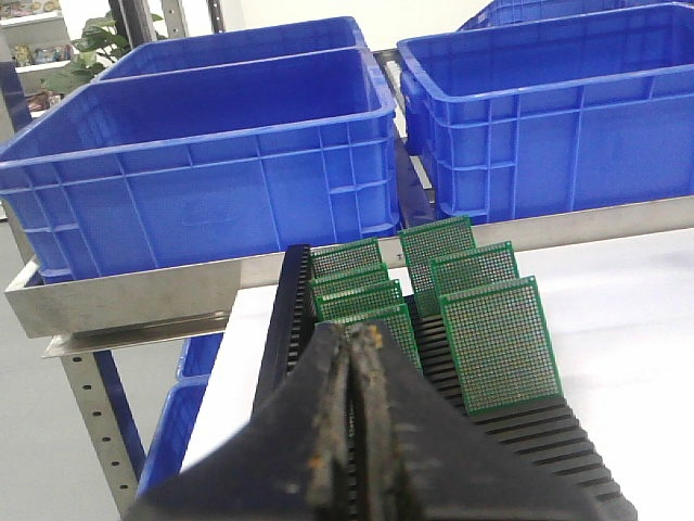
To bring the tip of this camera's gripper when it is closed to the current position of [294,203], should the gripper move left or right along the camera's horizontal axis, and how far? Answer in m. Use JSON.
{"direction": "left", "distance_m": 0.056}

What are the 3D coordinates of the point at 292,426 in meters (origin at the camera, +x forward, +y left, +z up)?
(0.072, 0.007, -0.025)

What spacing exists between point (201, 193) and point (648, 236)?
48.3 cm

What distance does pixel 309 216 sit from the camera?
578 mm

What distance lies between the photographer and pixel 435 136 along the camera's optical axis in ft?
1.894

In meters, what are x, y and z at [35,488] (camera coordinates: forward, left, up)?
(1.344, 0.779, -0.624)

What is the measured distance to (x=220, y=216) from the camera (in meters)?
0.568

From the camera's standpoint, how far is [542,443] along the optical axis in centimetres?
30.2

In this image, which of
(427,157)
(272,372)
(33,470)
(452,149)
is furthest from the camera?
(33,470)

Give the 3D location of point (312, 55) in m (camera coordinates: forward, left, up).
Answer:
(0.785, 0.051, 0.267)

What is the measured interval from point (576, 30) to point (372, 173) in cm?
46.2

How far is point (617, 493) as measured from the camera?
0.870ft

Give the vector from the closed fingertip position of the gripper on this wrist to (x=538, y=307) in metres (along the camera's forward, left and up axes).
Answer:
(0.212, -0.117, -0.009)

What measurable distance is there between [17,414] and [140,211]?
1.448m

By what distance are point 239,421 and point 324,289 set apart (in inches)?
4.64

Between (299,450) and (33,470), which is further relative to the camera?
(33,470)

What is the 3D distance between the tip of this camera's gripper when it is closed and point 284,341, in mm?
210

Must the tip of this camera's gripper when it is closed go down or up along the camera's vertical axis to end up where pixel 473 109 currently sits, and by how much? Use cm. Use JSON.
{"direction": "up", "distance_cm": 16.1}

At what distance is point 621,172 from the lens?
0.581 m

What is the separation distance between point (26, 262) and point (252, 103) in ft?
1.237

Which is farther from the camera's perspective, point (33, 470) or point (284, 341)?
point (33, 470)

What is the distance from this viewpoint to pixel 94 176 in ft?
1.742

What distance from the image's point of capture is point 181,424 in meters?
0.958

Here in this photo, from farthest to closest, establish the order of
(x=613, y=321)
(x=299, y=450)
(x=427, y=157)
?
1. (x=427, y=157)
2. (x=613, y=321)
3. (x=299, y=450)

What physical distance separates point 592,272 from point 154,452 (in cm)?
70.9

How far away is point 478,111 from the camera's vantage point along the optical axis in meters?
0.532

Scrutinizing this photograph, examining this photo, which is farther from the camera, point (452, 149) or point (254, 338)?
point (452, 149)
